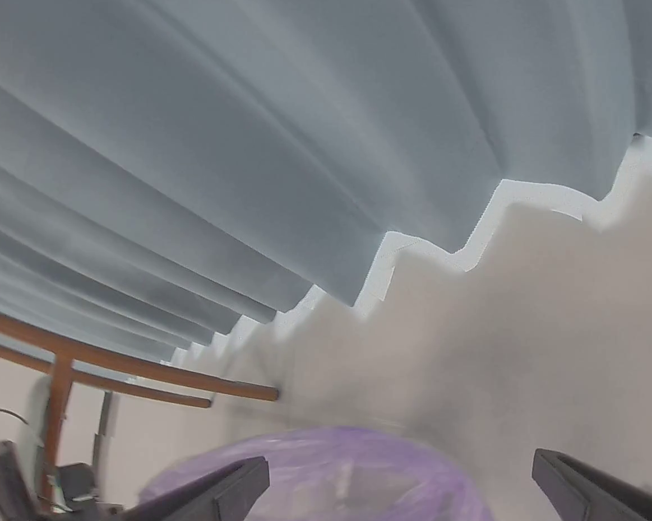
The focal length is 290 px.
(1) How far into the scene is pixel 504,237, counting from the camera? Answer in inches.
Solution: Close to 14.5 in.
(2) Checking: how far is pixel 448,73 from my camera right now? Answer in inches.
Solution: Its depth is about 11.4 in.
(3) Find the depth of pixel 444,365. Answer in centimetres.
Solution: Estimated at 34.1 cm.
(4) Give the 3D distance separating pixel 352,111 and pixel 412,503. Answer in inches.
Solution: I'd say 16.6 in.
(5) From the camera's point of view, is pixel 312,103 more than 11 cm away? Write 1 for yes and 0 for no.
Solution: 1
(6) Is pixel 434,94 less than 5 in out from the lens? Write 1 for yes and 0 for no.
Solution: 0
